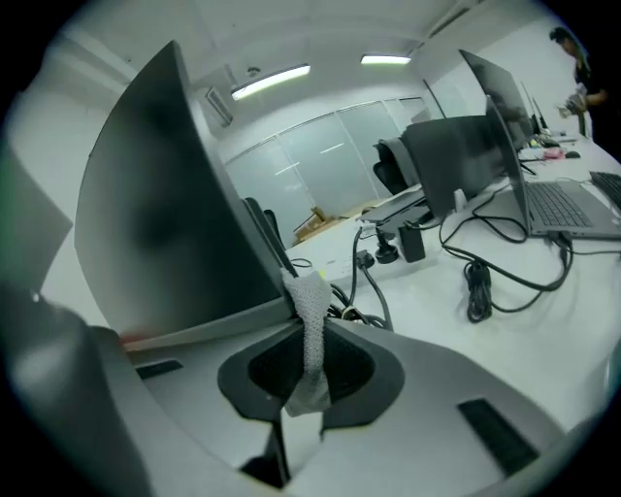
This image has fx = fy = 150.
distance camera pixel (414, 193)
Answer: Around 59.9cm
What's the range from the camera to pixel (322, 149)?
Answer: Around 236.7cm
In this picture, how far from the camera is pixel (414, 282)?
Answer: Around 20.1cm
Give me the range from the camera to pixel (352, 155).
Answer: Around 244.1cm
